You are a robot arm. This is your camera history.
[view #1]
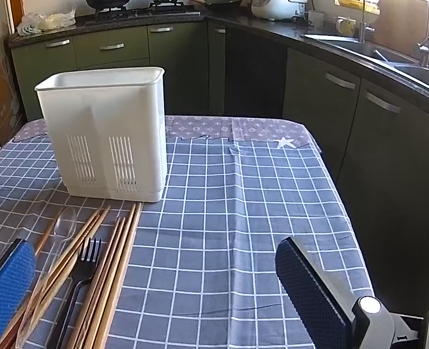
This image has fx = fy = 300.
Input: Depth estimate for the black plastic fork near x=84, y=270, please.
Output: 27.1 cm
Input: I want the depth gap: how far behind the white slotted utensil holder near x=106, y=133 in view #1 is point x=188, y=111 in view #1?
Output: 179.8 cm
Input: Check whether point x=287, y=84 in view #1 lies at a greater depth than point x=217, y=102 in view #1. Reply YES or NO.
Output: NO
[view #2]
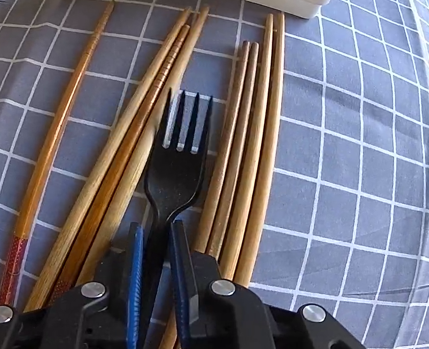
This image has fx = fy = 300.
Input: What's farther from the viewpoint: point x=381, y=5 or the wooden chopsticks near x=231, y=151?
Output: point x=381, y=5
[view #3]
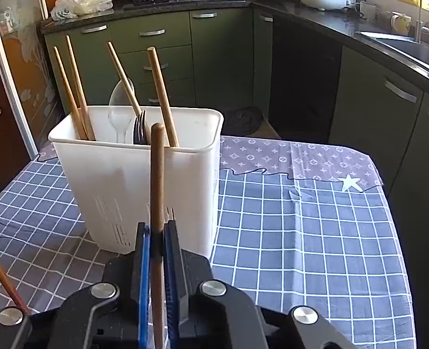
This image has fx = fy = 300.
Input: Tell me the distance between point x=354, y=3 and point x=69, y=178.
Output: 170.3 cm
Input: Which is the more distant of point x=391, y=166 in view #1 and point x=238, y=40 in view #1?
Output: point x=238, y=40 in view #1
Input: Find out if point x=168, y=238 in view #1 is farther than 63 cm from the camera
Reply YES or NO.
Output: NO
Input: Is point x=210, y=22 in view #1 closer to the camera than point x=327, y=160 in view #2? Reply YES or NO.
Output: NO
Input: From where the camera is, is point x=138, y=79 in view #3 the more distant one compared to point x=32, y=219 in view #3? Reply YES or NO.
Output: YES
